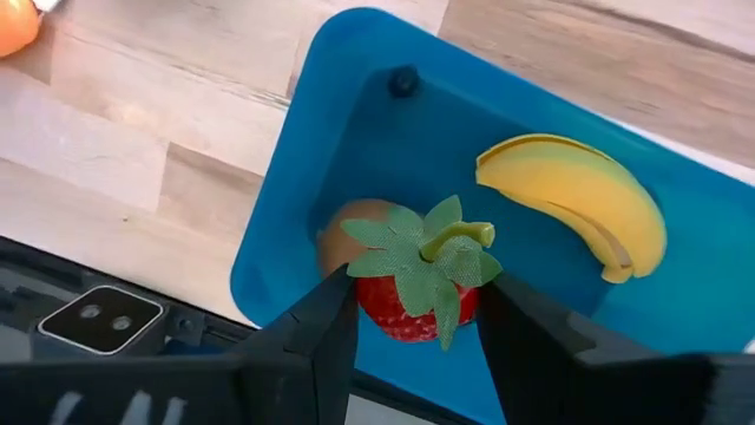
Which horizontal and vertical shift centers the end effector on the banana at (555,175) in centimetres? 6.1 cm right, 1.4 cm up.
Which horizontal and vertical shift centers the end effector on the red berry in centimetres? 0.4 cm left, 0.4 cm down.
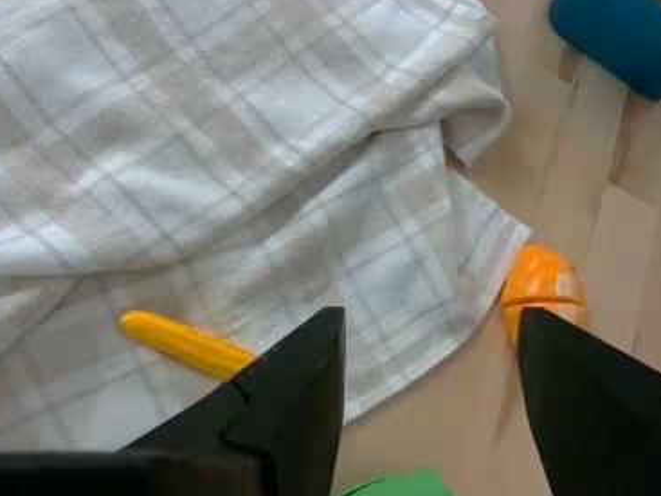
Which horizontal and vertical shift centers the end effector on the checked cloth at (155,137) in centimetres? 11.9 cm left, 0.6 cm up.
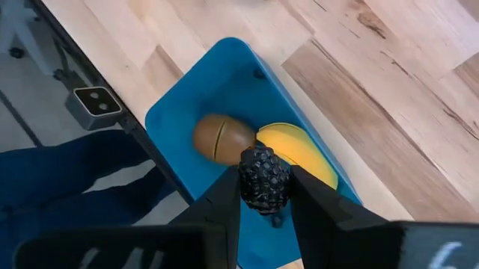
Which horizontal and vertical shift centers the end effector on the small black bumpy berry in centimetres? 0.3 cm left, 0.9 cm up.
